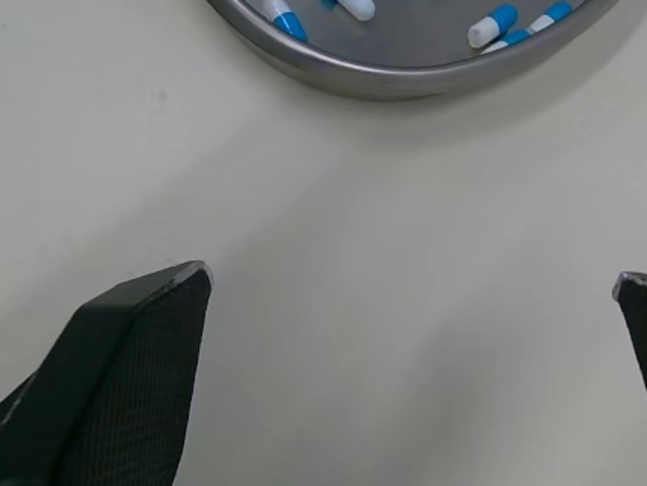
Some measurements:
How far does the camera sit from point (457, 51)? Round it. Tell me briefly. Point (457, 51) appears at a camera distance of 0.19 m.
Is it point (82, 271) or point (108, 317) that's farther from the camera? Tell me briefly. Ranking point (82, 271) and point (108, 317) by depth, the farther comes out as point (82, 271).
is point (430, 2) closer than 0.3 m to the camera Yes
How far does point (509, 81) lie from the point of view of this shot? Round it. Tell me briefly. The camera sees point (509, 81) at a depth of 0.19 m.
Distance, point (82, 271) to point (108, 317)? Round it. Tell me briefly. The distance of point (82, 271) from point (108, 317) is about 0.09 m.
how far away is point (136, 44) from the camera in this shot
Round it. Tell me briefly. The distance between the lens and point (136, 44) is 0.18 m.
Determine whether point (448, 424) is positioned at a distance of less than 0.36 m from the camera. Yes
